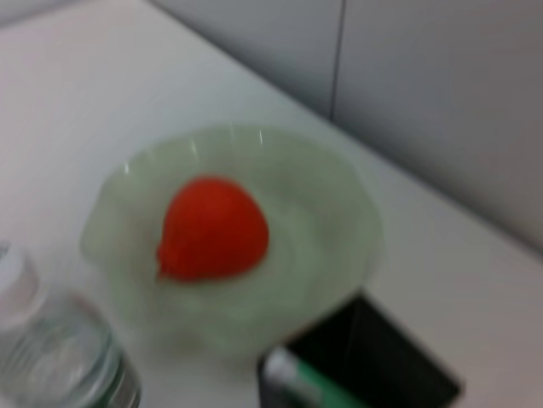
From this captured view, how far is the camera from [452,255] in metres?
0.434

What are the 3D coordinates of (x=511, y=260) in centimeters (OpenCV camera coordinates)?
(19.9, 4.7, 43.1)

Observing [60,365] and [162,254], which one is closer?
[60,365]

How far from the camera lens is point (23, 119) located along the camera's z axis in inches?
22.21

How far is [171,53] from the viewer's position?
2.156ft

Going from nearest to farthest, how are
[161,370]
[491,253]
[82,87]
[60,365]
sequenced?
[60,365]
[161,370]
[491,253]
[82,87]

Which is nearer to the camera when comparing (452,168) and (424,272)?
(424,272)

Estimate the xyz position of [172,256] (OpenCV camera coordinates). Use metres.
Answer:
(-0.074, 0.040, 0.390)

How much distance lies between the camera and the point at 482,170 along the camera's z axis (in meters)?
0.469

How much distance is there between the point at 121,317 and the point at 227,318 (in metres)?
0.081

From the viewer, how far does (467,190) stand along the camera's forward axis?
19.49 inches

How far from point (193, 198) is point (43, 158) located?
0.714 ft

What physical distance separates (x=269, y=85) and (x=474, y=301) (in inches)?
13.19

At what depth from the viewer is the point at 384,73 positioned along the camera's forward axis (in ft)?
1.632

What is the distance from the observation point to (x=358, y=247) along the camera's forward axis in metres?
0.431

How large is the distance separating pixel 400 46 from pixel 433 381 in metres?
0.317

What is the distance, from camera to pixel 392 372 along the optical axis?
26.9 cm

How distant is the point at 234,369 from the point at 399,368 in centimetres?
14.0

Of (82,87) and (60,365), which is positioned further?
(82,87)

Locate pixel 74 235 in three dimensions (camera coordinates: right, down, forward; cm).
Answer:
(-17.0, 2.7, 45.2)

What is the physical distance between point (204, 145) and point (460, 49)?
227 millimetres

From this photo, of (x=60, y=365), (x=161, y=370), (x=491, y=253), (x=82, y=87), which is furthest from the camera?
(x=82, y=87)

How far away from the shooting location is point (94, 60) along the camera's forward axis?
64.7cm
